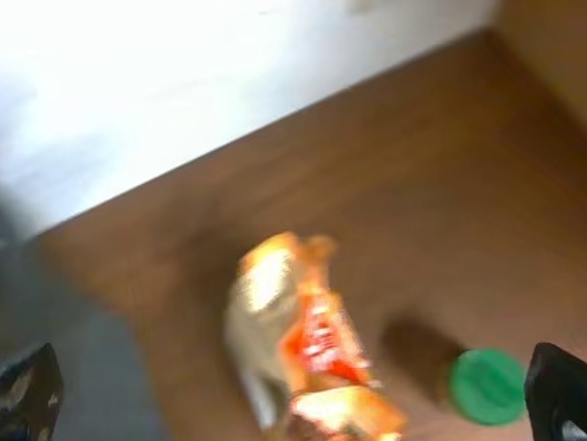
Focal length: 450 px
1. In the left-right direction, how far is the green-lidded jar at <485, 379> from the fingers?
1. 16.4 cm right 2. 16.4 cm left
1. 16.4 cm right
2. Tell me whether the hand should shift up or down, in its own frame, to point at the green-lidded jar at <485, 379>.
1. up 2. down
2. down
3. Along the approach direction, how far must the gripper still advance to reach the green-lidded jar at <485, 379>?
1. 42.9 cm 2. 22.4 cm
2. 22.4 cm
